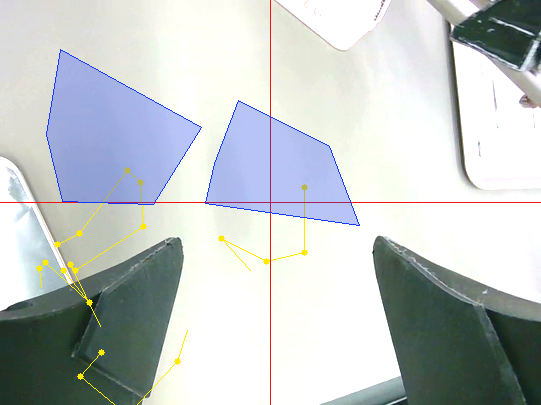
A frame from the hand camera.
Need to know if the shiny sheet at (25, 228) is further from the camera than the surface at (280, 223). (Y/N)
N
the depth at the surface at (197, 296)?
315 millimeters
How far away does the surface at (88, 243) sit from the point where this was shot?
285 millimeters
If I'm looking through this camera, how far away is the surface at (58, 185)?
280 millimeters
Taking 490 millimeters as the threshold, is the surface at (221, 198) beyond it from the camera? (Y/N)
N
